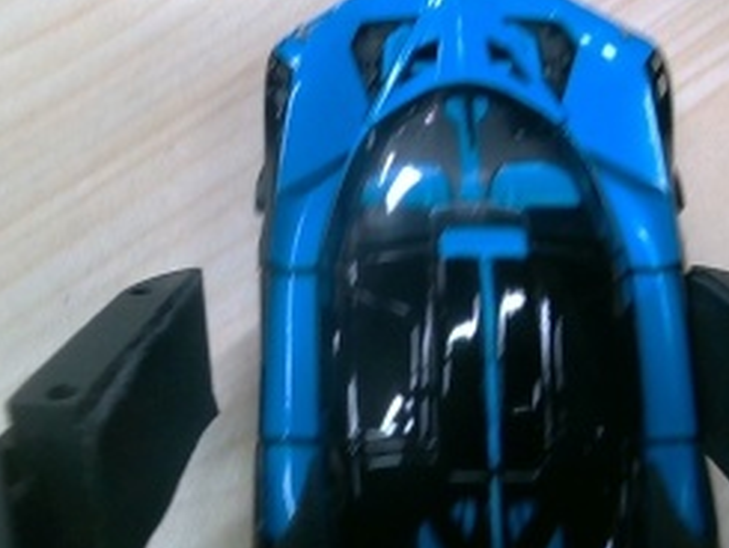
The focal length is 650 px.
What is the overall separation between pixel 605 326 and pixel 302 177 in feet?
0.14

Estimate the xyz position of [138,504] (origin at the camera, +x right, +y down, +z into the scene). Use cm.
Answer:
(-2.5, 2.6, 7.3)

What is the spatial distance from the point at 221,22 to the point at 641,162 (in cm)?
9.5

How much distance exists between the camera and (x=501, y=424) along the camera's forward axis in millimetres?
76

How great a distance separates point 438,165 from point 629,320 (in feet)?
0.10

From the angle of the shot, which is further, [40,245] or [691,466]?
[40,245]

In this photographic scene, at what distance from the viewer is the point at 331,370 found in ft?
0.27

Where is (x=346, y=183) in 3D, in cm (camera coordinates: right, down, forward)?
(-0.2, -1.2, 8.7)

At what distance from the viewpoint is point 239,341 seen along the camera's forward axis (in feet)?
0.40

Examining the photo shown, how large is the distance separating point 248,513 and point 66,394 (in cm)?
5.5

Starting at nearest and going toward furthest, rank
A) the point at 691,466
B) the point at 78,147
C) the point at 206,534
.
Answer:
the point at 691,466
the point at 206,534
the point at 78,147

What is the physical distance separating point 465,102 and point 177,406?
0.182ft

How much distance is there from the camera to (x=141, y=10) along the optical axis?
0.14 m

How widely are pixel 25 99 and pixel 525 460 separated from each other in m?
0.12

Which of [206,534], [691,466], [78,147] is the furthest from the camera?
[78,147]

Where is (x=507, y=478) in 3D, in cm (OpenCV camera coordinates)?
(1.7, 2.4, 7.5)

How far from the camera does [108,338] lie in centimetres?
7.6

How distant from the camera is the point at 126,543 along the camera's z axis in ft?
0.23

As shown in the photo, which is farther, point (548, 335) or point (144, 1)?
point (144, 1)

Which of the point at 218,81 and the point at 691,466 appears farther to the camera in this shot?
the point at 218,81

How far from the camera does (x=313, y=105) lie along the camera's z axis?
0.297 ft

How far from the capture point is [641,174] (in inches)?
3.37

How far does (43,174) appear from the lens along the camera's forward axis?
13.2 cm
